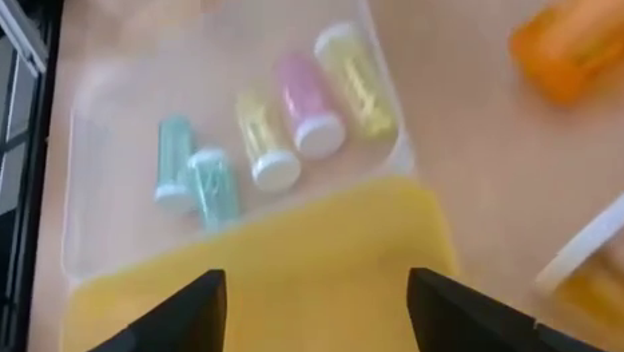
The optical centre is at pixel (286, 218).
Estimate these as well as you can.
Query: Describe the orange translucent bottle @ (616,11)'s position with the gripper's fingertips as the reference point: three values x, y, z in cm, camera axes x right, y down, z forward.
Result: (11.3, -9.6, 5.1)
